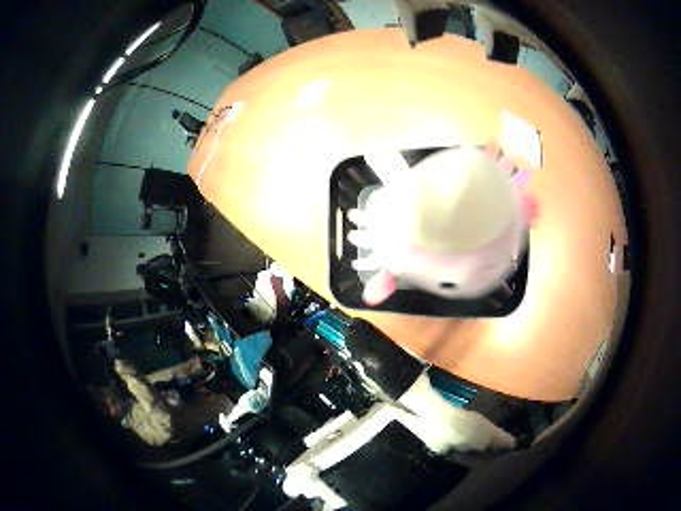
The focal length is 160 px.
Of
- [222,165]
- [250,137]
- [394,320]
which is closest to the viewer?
[394,320]

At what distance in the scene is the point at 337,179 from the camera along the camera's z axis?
0.320 metres

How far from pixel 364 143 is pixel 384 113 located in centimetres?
12.2

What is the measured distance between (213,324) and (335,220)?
26.29 inches

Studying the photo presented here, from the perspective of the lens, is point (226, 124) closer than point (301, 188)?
No

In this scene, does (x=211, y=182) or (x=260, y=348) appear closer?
(x=260, y=348)

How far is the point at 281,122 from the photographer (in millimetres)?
556

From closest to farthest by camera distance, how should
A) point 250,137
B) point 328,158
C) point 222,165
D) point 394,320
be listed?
point 394,320 < point 328,158 < point 250,137 < point 222,165

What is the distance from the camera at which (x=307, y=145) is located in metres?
0.495

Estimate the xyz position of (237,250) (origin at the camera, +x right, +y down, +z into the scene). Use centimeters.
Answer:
(-147.6, -1.7, 209.7)

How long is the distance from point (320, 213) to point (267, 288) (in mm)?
940

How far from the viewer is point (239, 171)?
684 mm

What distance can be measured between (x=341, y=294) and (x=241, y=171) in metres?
0.777

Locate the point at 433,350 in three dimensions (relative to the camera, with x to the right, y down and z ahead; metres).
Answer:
(0.245, 0.257, 0.335)

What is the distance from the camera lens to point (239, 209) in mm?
671

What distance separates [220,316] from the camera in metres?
0.562

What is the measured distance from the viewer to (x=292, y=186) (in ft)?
1.714

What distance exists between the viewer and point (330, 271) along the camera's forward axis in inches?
12.26

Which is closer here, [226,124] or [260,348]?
[260,348]

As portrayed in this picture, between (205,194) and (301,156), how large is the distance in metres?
0.906

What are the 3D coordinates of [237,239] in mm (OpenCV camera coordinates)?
(-1477, -172, 2095)

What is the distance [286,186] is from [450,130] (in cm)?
54.5

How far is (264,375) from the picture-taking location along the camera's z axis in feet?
1.600
